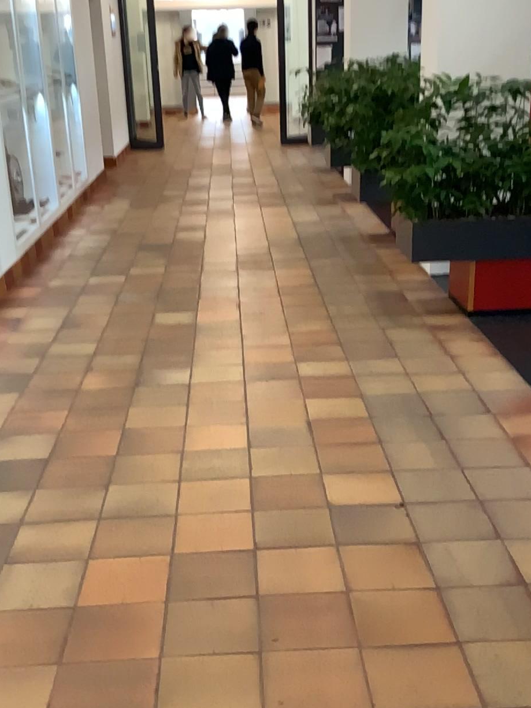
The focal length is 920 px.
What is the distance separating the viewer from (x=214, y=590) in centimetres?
260

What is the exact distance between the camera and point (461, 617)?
2.45 metres

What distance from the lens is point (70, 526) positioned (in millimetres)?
2981

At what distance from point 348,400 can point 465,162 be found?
69.3 inches

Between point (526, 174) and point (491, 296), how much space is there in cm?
66

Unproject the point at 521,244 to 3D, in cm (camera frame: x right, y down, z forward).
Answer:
(136, -58, 488)

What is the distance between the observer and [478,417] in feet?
12.3

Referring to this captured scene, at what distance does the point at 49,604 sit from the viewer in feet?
8.41

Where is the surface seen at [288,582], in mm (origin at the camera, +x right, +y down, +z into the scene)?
(64, 657, 2638)

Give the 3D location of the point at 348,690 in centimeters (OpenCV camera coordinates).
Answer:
(20, 80, 218)

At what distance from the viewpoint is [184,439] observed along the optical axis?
3605 mm

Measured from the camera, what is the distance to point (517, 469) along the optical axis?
3278 millimetres

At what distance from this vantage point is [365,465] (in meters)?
3.34

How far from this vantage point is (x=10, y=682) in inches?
88.6
